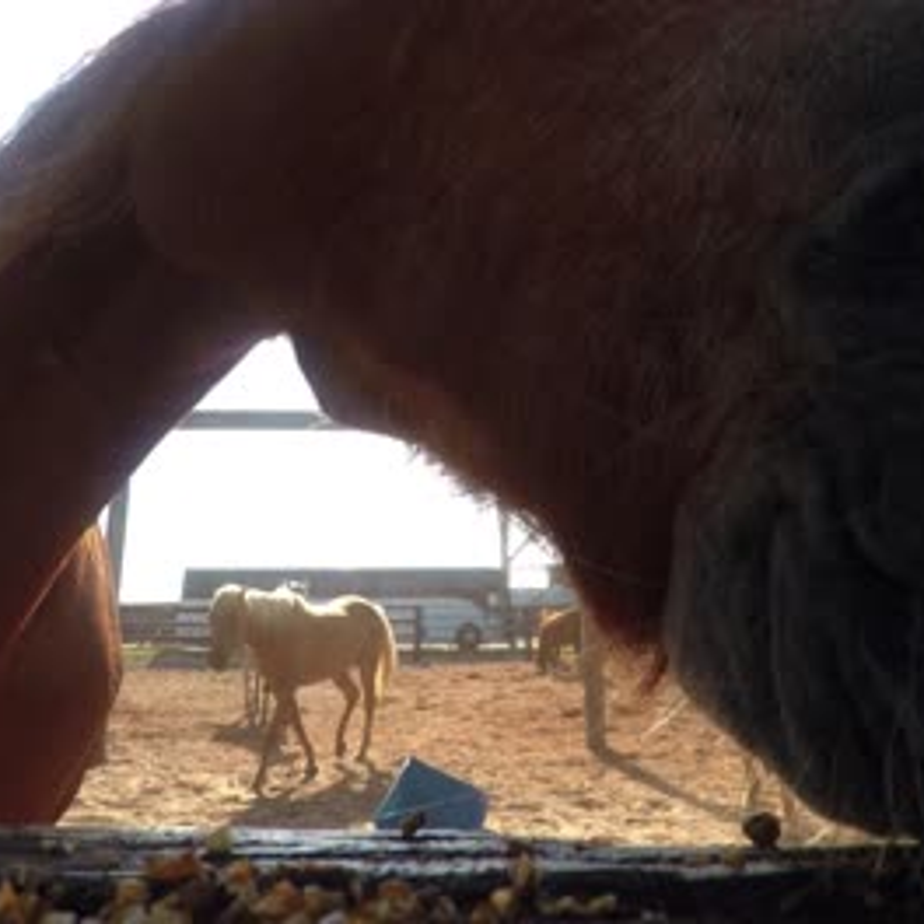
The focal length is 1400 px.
(1) How much deeper does the spot at pixel (33, 708) sit in the image than the spot at pixel (337, 222), in feet? A rough figure will do.
Solution: Approximately 3 feet.
(2) Compute the norm of the vector from the spot at pixel (337, 222) to the blue bucket at (432, 799). Report lengths in feet. A rough figure will do.
Solution: That's roughly 7 feet.
(3) What distance separates the blue bucket from the camera, in feet? A rough figure will do.
Solution: Roughly 16 feet.
(4) Using depth, how far is the spot at pixel (197, 190) from the spot at pixel (33, 708), in feet? A rough figure will do.
Solution: Roughly 6 feet.
(5) Looking at this photo, is the spot at pixel (803, 649) or the spot at pixel (197, 190) farther from where the picture was taken?
Solution: The spot at pixel (197, 190), I'd say.
